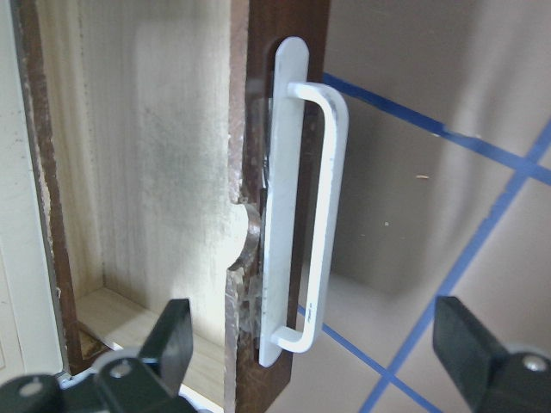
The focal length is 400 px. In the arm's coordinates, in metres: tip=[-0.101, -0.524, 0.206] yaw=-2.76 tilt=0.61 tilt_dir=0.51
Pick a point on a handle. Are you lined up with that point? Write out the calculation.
Handle: at (291, 90)
Where the gripper would land if lowered straight down: (449, 193)
Offset right in the image ~ -0.044 m
Offset up in the image ~ 0.080 m
Image right, in the arm's axes = (cos(yaw), sin(yaw)) = (cos(-2.76), sin(-2.76)) = (-0.928, -0.372)
Image up, in the arm's axes = (-sin(yaw), cos(yaw)) = (0.372, -0.928)
Move = offset right * image right + offset up * image up = -0.044 * (-0.928, -0.372) + 0.080 * (0.372, -0.928) = (0.071, -0.058) m
Goal = tip + move = (-0.101, -0.524) + (0.071, -0.058) = (-0.030, -0.582) m
Distance to move = sqrt(0.071**2 + (-0.058)**2) = 0.092 m
Lined up (within 0.02 m)? 0.092 >= 0.02, so no
